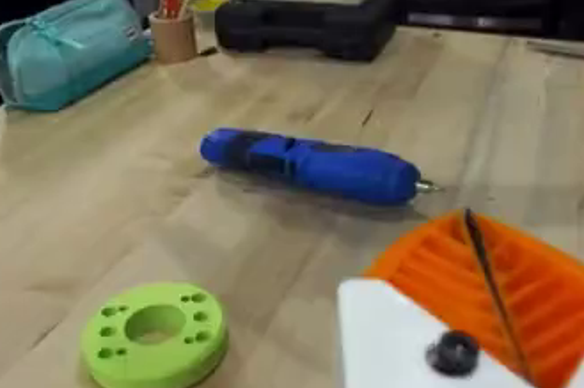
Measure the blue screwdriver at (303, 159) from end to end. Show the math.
Real size ≈ 21.7 cm
Endpoints: (204, 137), (434, 190)
Apparent size = sqrt((434 - 204)^2 + (190 - 137)^2) = 236 px
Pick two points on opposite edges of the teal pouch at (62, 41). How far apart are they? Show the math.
Real size ≈ 11.2 cm
Endpoints: (47, 8), (85, 92)
Apparent size = sqrt((85 - 47)^2 + (92 - 8)^2) = 92 px
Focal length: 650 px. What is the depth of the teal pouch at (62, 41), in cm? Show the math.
Depth = focal length * real size / apparent size = 650 * 11.2 / 92 = 79.1 cm
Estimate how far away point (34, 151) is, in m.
0.667
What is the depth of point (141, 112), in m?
0.750
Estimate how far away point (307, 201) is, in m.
0.568
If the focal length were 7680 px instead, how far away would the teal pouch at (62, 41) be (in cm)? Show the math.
Depth = focal length * real size / apparent size = 7680 * 11.2 / 92 = 935.0 cm
